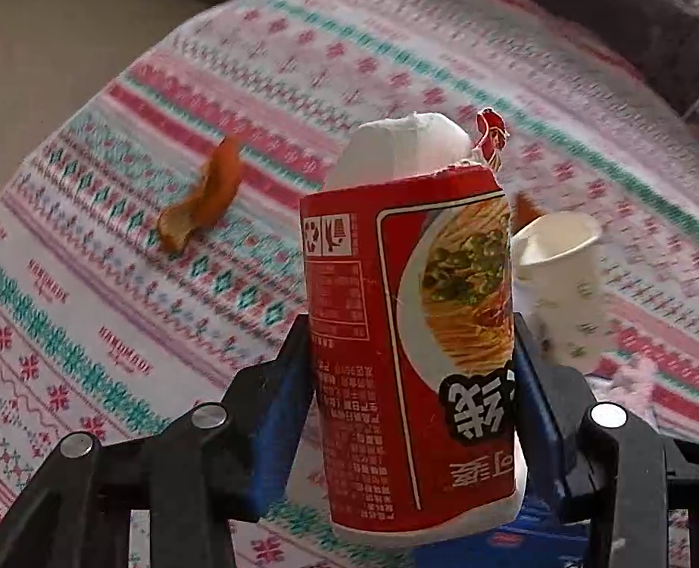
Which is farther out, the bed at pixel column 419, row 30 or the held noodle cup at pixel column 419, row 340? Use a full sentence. Between the held noodle cup at pixel column 419, row 340 and the bed at pixel column 419, row 30, the one that lies farther from the camera is the bed.
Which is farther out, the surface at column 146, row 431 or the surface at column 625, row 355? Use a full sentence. Between the surface at column 625, row 355 and the surface at column 146, row 431, the one that lies farther from the camera is the surface at column 625, row 355.
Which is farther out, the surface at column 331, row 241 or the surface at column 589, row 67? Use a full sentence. Between the surface at column 589, row 67 and the surface at column 331, row 241, the one that lies farther from the camera is the surface at column 589, row 67.
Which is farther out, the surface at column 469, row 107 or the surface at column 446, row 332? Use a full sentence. Between the surface at column 446, row 332 and the surface at column 469, row 107, the one that lies farther from the camera is the surface at column 469, row 107.
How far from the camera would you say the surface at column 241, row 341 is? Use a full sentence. The camera depth at the surface at column 241, row 341 is 258 millimeters.
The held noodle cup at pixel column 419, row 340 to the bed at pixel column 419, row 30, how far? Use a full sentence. The estimated distance from the bed at pixel column 419, row 30 to the held noodle cup at pixel column 419, row 340 is 351 millimeters.
